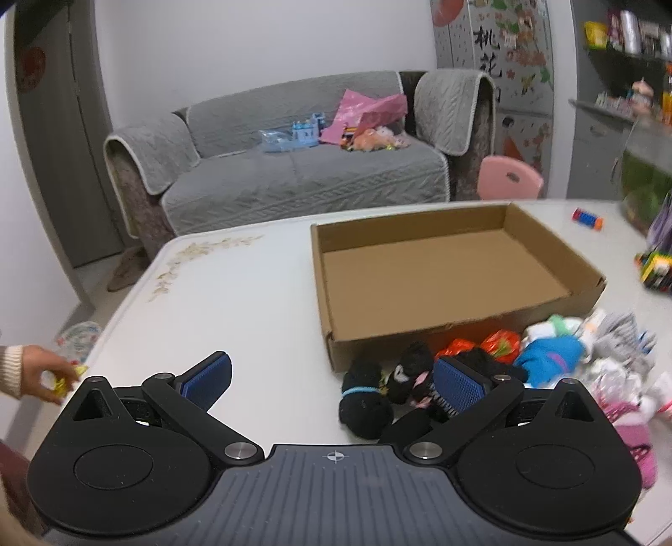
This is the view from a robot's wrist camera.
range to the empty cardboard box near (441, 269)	15.3 inches
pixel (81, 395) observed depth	2.8 inches
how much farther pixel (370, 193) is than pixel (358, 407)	35.8 inches
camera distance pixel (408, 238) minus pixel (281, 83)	-35.8 inches
